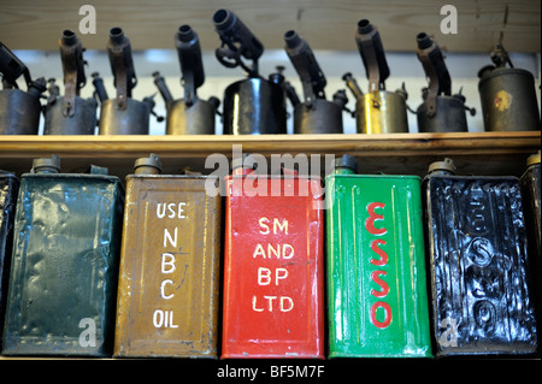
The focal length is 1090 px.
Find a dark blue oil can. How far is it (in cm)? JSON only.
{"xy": [477, 265], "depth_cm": 161.0}
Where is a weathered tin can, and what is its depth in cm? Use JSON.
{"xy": [168, 265], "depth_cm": 161.9}
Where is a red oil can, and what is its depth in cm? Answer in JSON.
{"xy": [272, 265], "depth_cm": 161.9}
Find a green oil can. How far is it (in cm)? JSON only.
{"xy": [376, 264], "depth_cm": 161.4}
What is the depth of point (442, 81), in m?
1.84
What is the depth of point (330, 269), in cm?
161.7
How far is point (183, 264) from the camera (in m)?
1.62
